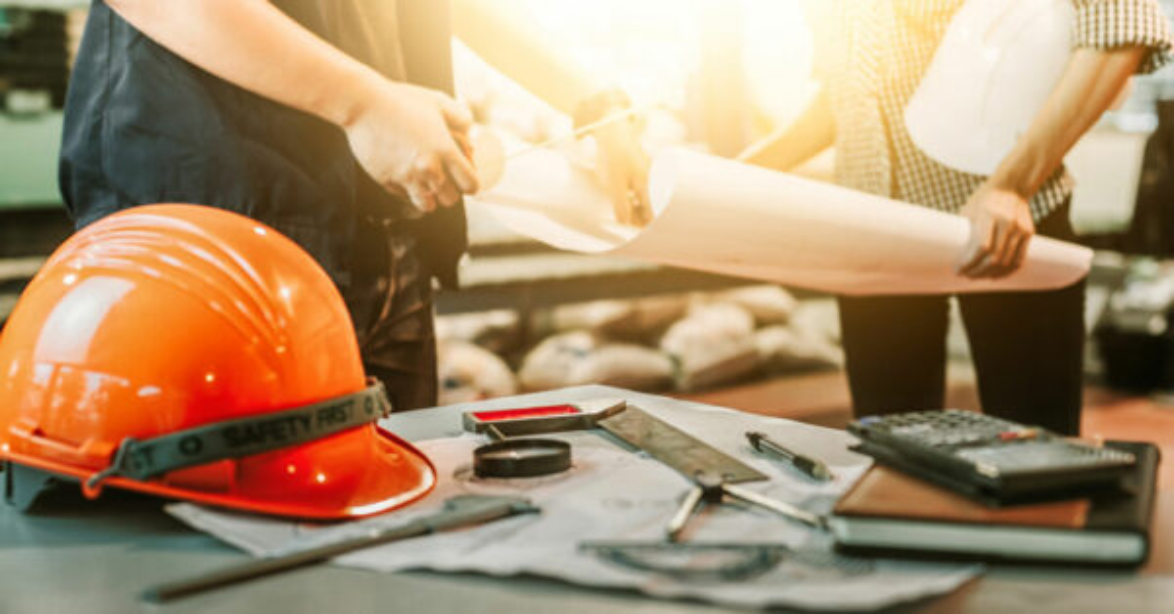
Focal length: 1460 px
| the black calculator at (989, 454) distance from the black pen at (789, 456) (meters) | 0.20 |
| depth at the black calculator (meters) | 0.97 |
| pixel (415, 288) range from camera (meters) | 1.53 |
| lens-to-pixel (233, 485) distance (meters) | 1.03 |
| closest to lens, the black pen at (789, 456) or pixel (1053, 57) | black pen at (789, 456) |
